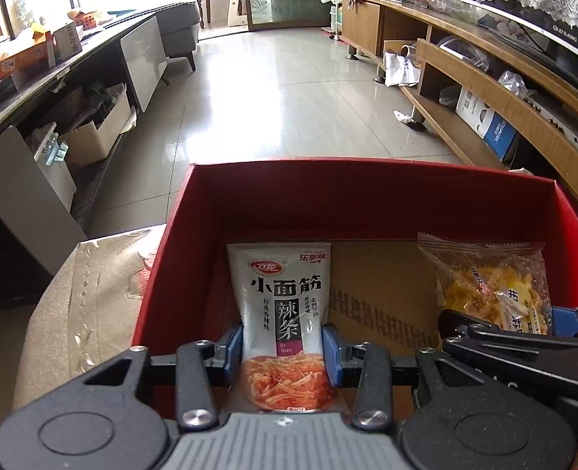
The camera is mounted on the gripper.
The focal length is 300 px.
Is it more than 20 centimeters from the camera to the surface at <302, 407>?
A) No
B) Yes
A
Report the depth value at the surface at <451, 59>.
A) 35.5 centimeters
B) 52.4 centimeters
B
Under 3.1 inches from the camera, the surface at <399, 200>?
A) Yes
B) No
B
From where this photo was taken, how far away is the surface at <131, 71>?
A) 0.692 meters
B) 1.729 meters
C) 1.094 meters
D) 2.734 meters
A
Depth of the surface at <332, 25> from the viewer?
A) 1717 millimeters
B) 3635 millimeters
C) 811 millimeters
A
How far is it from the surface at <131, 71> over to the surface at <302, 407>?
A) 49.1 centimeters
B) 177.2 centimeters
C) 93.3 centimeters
C
